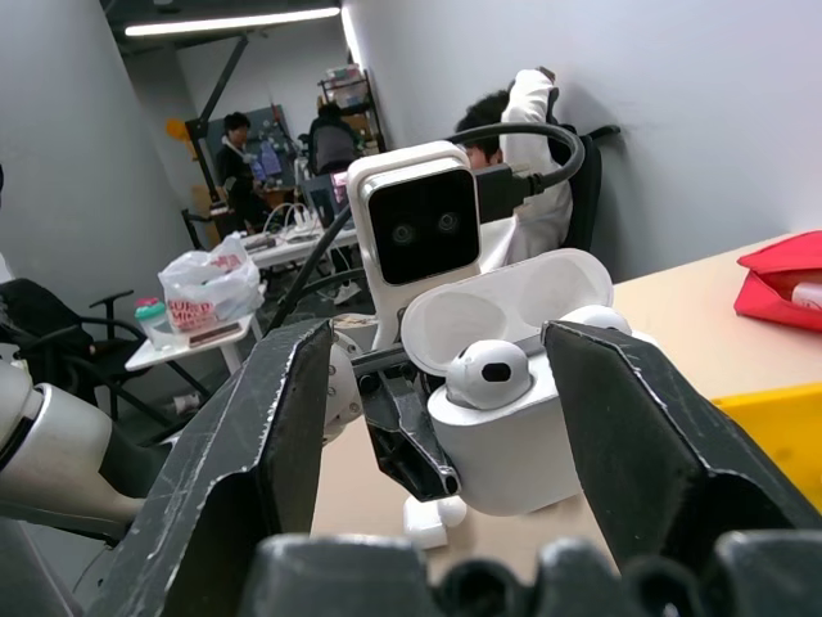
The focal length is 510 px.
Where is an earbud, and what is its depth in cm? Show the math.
Position in the image: (486, 378)
Edges: (446, 375), (529, 375)
Span in the image = 529 - 446 = 83 px
True span: about 2.2 cm
Depth = focal length * true span / span in the image = 510 * 2.2 / 83 = 13.5 cm
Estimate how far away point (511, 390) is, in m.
0.125
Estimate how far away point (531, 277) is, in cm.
16.2
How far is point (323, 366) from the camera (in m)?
0.088
